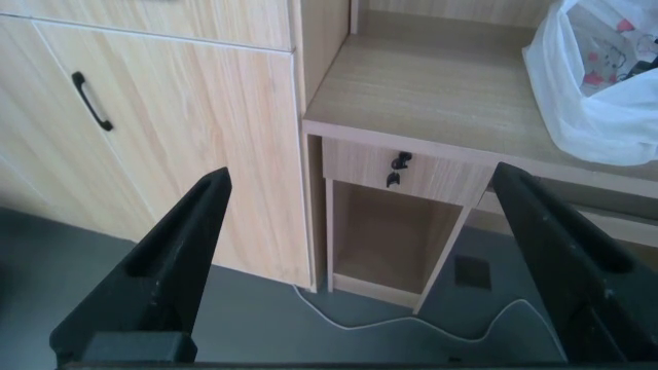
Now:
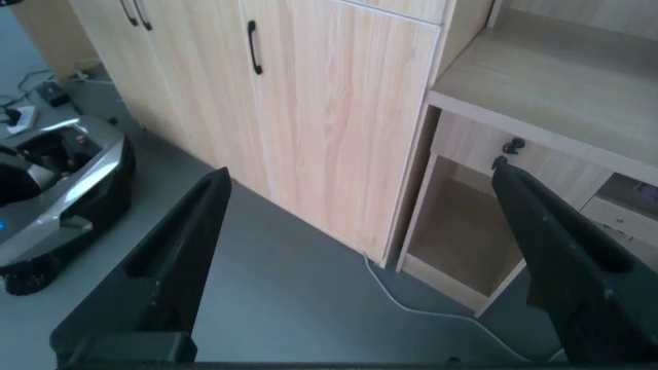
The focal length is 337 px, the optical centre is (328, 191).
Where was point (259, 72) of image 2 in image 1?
[109, 128]
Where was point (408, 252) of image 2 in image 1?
[335, 272]
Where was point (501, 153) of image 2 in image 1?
[391, 170]
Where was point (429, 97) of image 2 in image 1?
[304, 126]
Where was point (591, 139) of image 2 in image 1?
[469, 141]
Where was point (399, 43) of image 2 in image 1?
[254, 76]
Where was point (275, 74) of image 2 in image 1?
[128, 128]
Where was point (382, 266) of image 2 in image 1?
[314, 291]
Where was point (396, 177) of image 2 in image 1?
[297, 209]
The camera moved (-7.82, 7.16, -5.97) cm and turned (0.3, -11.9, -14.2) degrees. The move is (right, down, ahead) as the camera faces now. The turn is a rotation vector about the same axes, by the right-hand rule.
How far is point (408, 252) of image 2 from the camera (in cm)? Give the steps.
In image 1: (335, 272)
Lens distortion: small
With the camera's turn undone = (335, 272) rotated by (-0.3, 11.9, 14.2) degrees = (385, 283)
Shift in y = 283 − 252 = 31 px
Pixels from centre = 283 − 191 = 92 px
Depth = (focal length × move down − pixels from centre × move ahead) / shift = (337 × 7.16 − 92 × (-5.97)) / 31 = (2412.92 − (-549.24)) / 31 = 2962.16 / 31 = 95.6 cm
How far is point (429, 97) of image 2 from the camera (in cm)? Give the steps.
In image 1: (304, 126)
Lens distortion: small
With the camera's turn undone = (304, 126) rotated by (-0.3, 11.9, 14.2) degrees = (390, 132)
Shift in x = 390 − 429 = -39 px
Pixels from centre = 390 − 328 = 62 px
Depth = (focal length × move right − pixels from centre × move ahead) / shift = (337 × (-7.82) − 62 × (-5.97)) / (-39) = (-2635.34 − (-370.14)) / (-39) = -2265.2 / (-39) = 58.1 cm
